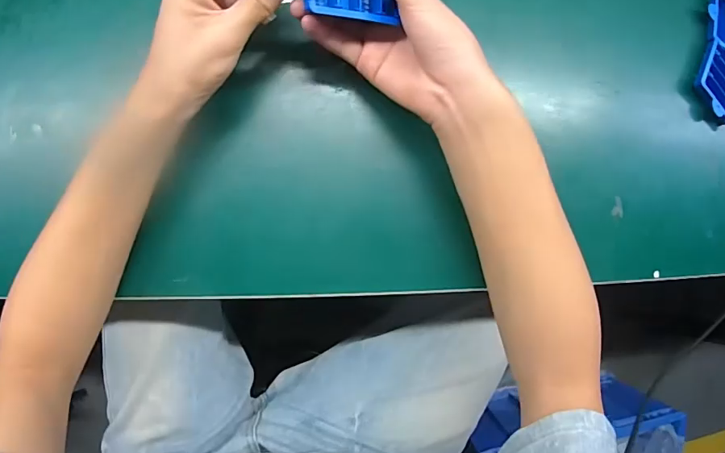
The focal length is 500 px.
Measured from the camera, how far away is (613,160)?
38.9 centimetres

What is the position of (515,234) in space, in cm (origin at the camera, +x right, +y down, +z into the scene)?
(9.9, 0.4, 31.0)

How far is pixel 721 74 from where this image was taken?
379mm

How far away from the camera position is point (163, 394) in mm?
449

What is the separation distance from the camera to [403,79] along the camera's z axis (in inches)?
12.49

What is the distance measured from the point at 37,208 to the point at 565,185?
43.5cm

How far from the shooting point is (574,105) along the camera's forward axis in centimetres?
38.8

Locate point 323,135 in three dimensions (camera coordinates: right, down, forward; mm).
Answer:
(-29, -69, 371)

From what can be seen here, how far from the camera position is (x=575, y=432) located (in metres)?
0.295

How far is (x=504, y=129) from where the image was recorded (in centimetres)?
29.7

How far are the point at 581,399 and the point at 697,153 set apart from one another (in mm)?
274

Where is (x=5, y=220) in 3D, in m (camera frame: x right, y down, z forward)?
(-0.302, -0.010, 0.344)

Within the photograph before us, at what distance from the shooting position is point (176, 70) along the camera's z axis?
0.907 feet

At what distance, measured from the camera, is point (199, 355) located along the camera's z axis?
0.473 m

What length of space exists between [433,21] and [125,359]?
0.413 meters
